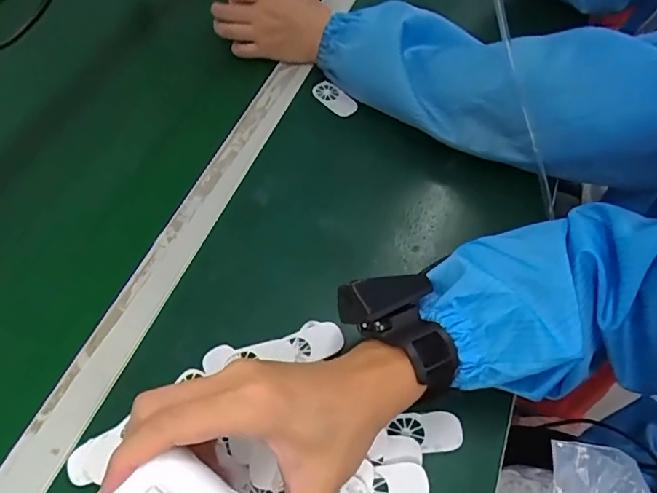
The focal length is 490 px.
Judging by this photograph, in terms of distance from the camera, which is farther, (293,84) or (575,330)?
(293,84)

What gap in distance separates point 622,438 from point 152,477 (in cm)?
43.4

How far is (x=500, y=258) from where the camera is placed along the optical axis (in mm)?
371

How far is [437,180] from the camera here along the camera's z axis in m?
0.531

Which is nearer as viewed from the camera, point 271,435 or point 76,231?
point 271,435

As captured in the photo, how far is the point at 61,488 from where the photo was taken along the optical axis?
349 mm

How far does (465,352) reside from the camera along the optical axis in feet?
1.065

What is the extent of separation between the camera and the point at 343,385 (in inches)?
11.73

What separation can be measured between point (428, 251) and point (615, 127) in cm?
18.2

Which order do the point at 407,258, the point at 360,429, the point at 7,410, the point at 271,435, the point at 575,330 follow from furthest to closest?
the point at 7,410 → the point at 407,258 → the point at 575,330 → the point at 360,429 → the point at 271,435

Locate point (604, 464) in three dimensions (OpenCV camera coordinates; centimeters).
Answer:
(13.4, 10.6, 23.9)

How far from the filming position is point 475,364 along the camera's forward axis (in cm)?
32.8

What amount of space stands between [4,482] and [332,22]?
1.734 feet

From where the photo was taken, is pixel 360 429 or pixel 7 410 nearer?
pixel 360 429

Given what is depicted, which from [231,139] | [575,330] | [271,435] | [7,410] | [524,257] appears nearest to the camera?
[271,435]

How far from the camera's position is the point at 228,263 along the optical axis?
1.539ft

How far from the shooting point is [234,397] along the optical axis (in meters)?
0.254

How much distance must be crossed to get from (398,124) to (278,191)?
0.511 ft

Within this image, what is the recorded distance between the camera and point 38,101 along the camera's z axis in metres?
0.830

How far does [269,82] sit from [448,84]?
0.217m

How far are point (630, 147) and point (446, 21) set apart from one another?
248mm

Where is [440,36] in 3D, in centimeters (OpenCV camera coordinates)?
(12.3, -23.1, 54.2)

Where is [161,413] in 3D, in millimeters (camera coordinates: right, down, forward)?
(-85, 85, 251)
